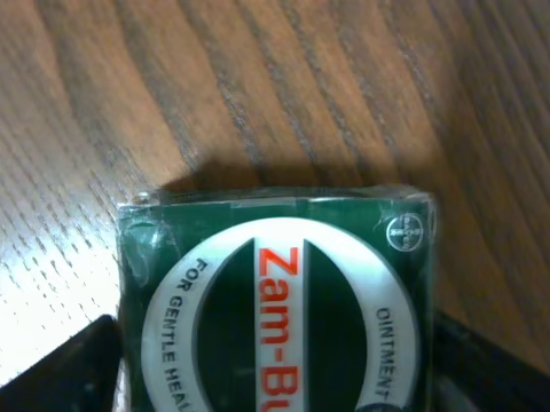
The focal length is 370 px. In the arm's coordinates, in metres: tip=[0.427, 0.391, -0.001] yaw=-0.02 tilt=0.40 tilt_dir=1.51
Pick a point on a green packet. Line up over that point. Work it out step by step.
Green packet: at (277, 275)
Where the gripper would land: (249, 340)
Offset right in the image ≈ 0.006 m
Offset up in the image ≈ 0.022 m
Image right, in the arm's axes = (cos(yaw), sin(yaw)) = (cos(-0.02), sin(-0.02)) = (1.000, -0.020)
Image up, in the arm's axes = (-sin(yaw), cos(yaw)) = (0.020, 1.000)
Move = offset right × image right + offset up × image up = 0.006 × (1.000, -0.020) + 0.022 × (0.020, 1.000) = (0.006, 0.022) m
Target = tip + move = (0.427, 0.391) + (0.006, 0.022) = (0.433, 0.413) m
Length of the move = √(0.006² + 0.022²) = 0.023 m
Lined up before moving (within 0.02 m)? 0.023 ≥ 0.02, so no
